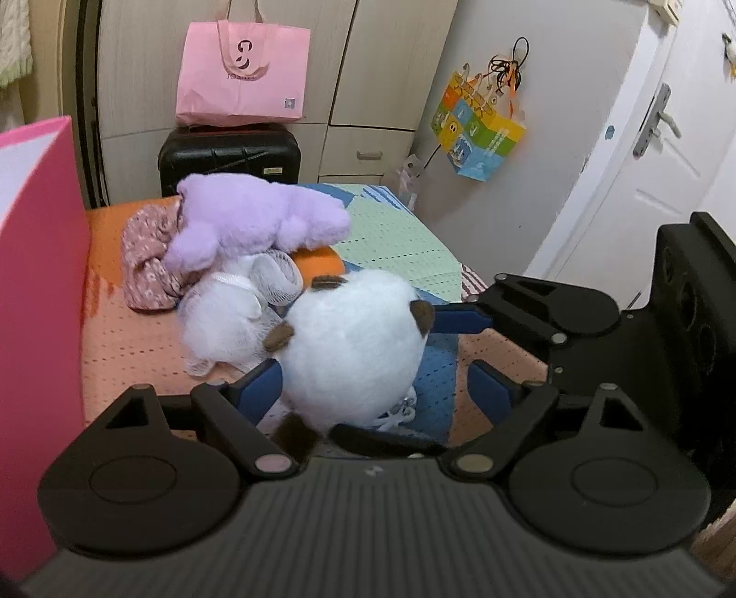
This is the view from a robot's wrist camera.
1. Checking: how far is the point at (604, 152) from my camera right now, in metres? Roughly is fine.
0.59m
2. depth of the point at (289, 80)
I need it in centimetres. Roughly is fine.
70cm
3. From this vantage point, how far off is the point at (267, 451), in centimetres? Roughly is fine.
6cm
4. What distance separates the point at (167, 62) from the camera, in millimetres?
611mm
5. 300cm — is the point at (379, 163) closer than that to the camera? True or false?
True
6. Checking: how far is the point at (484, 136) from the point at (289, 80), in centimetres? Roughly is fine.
49cm
